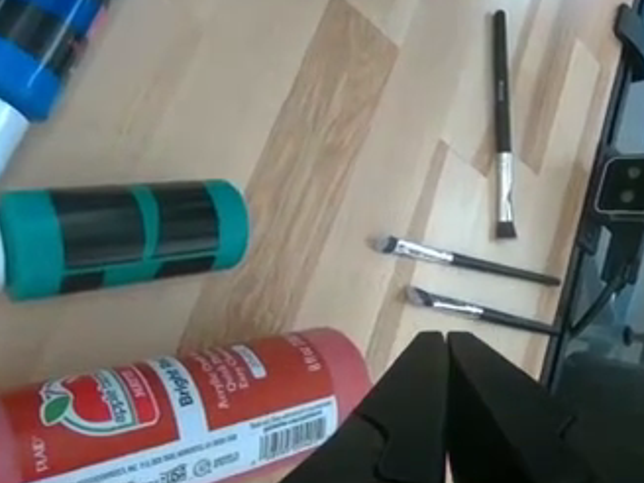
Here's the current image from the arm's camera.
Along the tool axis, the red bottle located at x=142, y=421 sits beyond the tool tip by 6.2 cm.
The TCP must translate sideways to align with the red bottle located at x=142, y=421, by 8.6 cm to the left.
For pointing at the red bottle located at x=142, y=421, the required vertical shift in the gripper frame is down.
